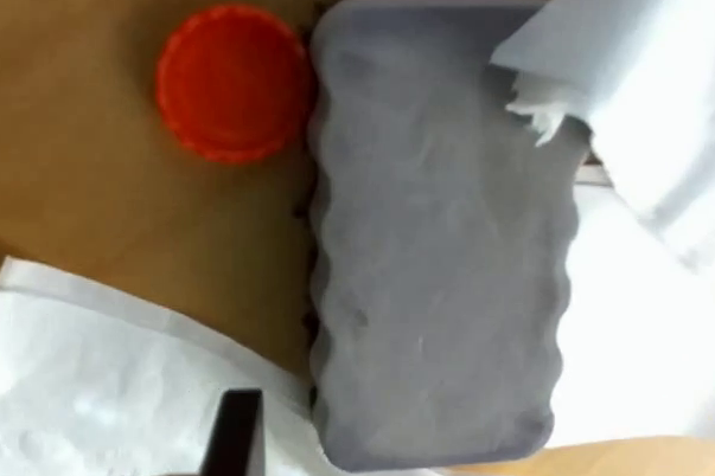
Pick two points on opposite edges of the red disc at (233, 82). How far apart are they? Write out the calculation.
Actual size: about 3.2 cm
Opposite edges: (213, 6), (255, 161)
Size in the image = sqrt((255 - 213)^2 + (161 - 6)^2) = 161 px
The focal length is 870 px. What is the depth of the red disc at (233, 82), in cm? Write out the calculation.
Distance = focal length * actual size / size in the image = 870 * 3.2 / 161 = 17.3 cm
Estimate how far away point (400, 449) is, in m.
0.20
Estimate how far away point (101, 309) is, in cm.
20.1
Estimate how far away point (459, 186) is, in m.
0.18
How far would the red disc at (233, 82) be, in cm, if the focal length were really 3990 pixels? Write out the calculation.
Distance = focal length * actual size / size in the image = 3990 * 3.2 / 161 = 79.3 cm
